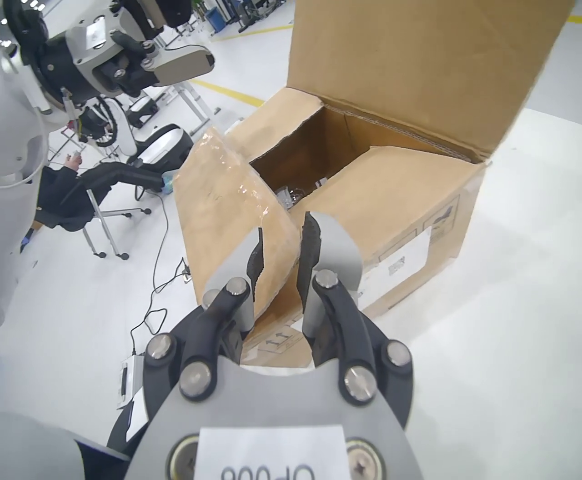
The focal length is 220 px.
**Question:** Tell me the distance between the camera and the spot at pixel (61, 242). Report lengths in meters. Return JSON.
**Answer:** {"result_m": 2.96}

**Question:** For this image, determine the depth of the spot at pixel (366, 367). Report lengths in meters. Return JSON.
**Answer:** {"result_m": 0.06}

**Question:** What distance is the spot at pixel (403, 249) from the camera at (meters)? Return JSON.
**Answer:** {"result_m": 0.17}

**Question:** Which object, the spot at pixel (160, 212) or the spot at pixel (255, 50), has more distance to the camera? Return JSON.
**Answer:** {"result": "spot at pixel (255, 50)"}

